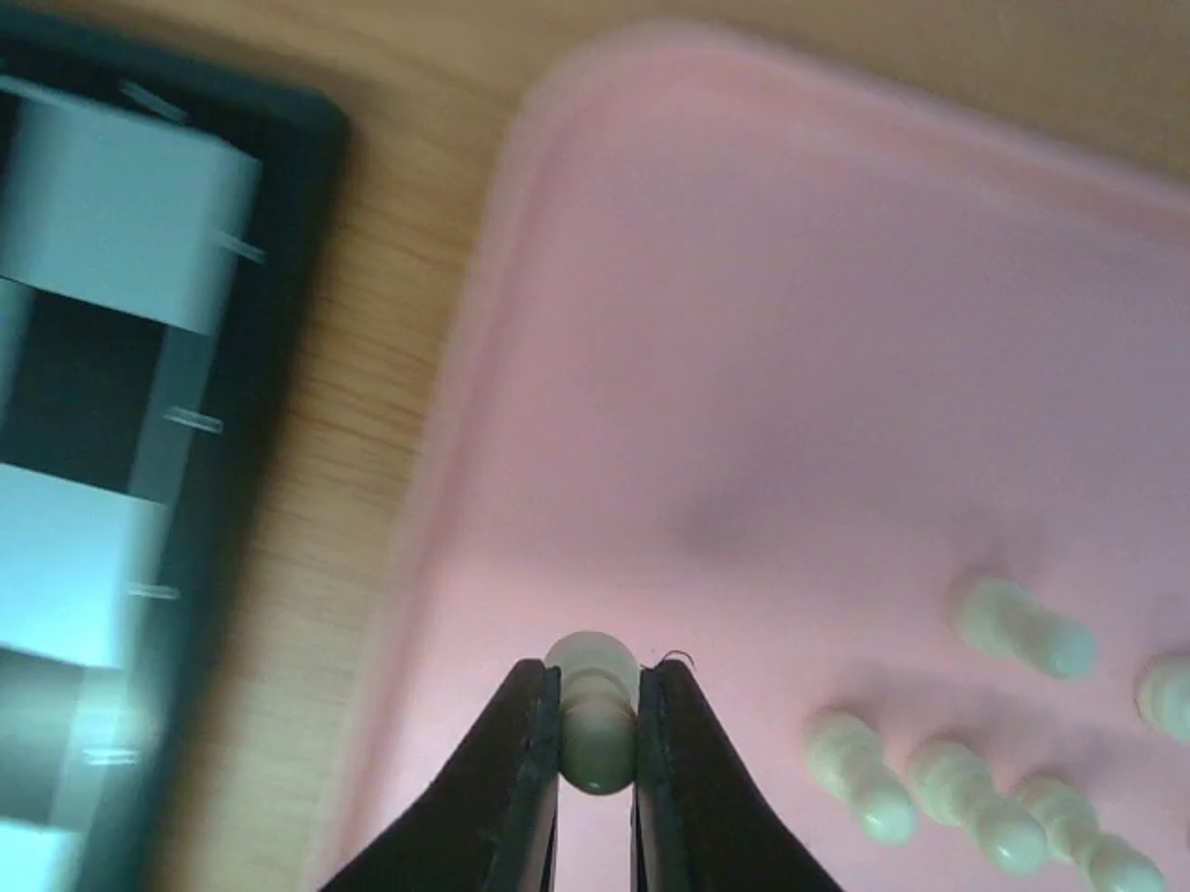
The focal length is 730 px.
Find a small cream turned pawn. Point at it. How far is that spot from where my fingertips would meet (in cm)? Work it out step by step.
Where the fingertips would meet: at (604, 702), depth ≈ 9.5 cm
Small cream turned pawn: at (845, 753), depth ≈ 14.4 cm
Ahead = object depth - fingertip depth = 14.4 - 9.5 = 4.9 cm
Right of the fingertips ≈ 4.9 cm
Down from the fingertips ≈ 2.8 cm
Total distance = √(ahead² + right² + down²) = √(4.9² + 4.9² + 2.8²) = 7.5 cm
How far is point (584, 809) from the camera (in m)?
0.151
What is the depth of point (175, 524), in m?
0.131
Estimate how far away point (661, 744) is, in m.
0.069
